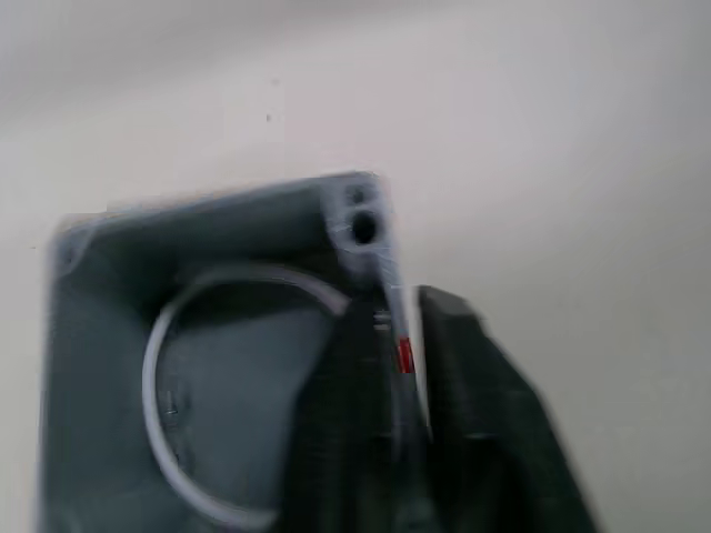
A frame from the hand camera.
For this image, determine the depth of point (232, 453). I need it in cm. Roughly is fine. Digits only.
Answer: 10
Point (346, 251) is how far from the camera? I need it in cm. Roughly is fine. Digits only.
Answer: 8
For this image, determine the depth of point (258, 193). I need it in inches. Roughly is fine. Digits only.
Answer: 3
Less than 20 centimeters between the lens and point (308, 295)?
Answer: Yes.
